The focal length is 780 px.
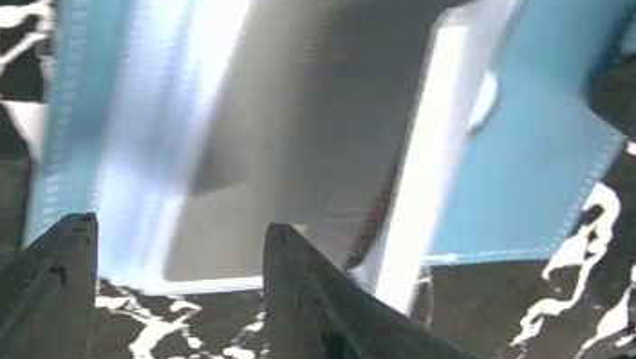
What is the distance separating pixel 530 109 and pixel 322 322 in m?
0.131

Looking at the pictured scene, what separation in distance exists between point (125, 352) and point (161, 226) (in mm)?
50

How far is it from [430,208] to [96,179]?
0.087 meters

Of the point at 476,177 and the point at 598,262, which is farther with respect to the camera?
the point at 598,262

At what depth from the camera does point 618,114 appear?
0.203 m

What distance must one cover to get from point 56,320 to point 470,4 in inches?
4.41

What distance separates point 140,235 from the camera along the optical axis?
0.598ft

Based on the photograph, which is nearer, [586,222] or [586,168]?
[586,168]

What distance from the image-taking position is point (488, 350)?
0.969 ft

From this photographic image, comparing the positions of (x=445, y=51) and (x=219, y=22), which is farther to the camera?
(x=445, y=51)

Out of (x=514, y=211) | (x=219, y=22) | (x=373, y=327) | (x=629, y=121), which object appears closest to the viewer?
(x=373, y=327)

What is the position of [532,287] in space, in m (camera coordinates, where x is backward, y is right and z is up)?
(-0.278, 0.070, -0.036)

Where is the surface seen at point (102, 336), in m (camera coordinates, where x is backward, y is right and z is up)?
(-0.205, -0.058, -0.042)

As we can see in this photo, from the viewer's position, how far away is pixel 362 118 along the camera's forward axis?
18.1 cm

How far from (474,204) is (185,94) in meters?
0.100

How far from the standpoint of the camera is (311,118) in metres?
0.176

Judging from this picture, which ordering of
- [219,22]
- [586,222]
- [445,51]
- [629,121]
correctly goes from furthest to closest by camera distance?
[586,222] → [629,121] → [445,51] → [219,22]

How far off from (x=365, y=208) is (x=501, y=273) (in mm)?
83

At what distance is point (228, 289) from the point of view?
209 millimetres

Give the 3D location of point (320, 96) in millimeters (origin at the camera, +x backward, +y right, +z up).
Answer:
(-173, 0, 18)

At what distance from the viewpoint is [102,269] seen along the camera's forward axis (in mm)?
186

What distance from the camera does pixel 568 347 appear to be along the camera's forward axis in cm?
31.8

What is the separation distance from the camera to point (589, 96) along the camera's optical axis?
0.209 metres
